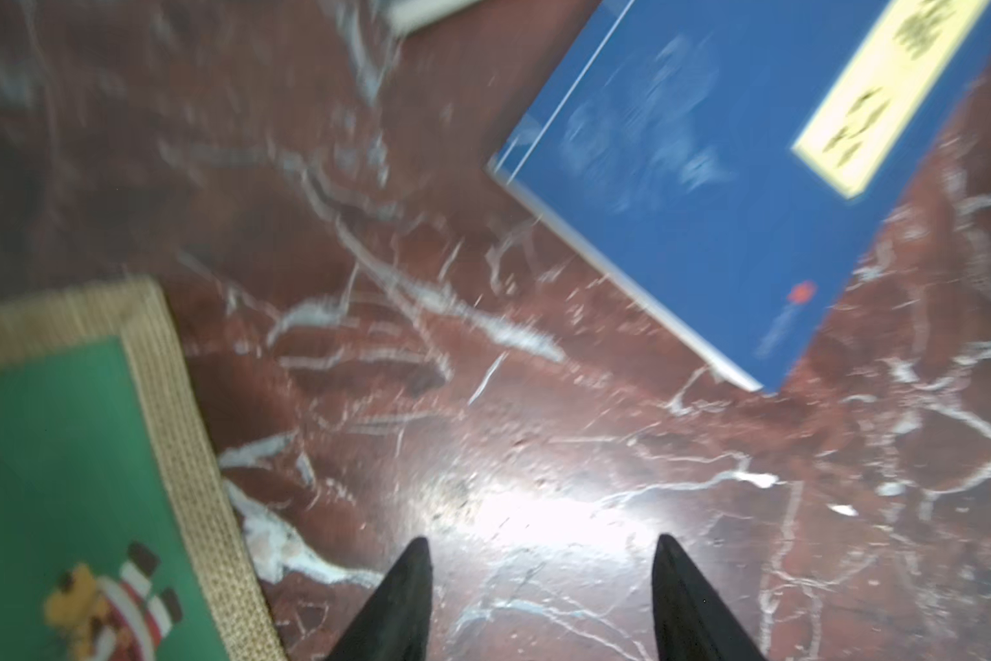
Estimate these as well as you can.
Q1. Hey, can you tell whether the blue book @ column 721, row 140 is left or right of the gripper in this picture?
A1. Right.

Q2. Would moving the gripper ahead by 70 mm leave its fingertips short of the blue book?
A2. Yep.

Q3. Can you tell me whether the gripper should move up or down in the image to get away from the blue book?
A3. Down.

